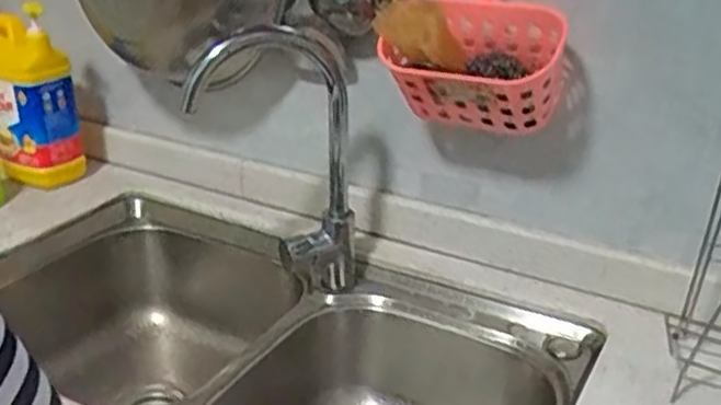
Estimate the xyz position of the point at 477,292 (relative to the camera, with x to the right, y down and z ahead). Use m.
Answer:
(0.149, 0.115, 0.965)

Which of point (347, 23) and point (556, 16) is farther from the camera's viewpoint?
point (347, 23)

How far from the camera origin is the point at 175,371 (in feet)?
3.904

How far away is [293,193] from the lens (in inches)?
43.53

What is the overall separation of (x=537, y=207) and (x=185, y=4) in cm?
51.1

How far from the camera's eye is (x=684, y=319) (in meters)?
0.822

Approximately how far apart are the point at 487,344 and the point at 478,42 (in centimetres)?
36.4

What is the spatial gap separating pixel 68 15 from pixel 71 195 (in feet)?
0.967

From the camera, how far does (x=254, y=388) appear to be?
3.387 ft

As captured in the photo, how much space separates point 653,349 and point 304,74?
0.565 metres

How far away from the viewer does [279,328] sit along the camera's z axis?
101.2 cm

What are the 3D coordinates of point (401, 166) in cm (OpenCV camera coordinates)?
(5.5, -4.8, 101.1)

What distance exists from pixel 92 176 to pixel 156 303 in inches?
10.21

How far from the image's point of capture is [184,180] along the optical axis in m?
1.205

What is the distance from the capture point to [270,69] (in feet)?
3.570

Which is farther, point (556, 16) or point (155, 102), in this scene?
point (155, 102)

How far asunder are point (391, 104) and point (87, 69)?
1.867 ft

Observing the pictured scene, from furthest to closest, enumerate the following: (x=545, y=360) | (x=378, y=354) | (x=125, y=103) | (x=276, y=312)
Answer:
(x=125, y=103) > (x=276, y=312) > (x=378, y=354) > (x=545, y=360)

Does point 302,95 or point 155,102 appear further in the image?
point 155,102

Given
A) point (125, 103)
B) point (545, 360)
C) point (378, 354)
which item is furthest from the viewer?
point (125, 103)

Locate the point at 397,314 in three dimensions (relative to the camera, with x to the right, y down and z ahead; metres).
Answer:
(0.048, 0.146, 0.981)

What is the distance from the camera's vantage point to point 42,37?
1120 mm

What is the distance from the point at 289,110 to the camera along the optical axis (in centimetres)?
107.7
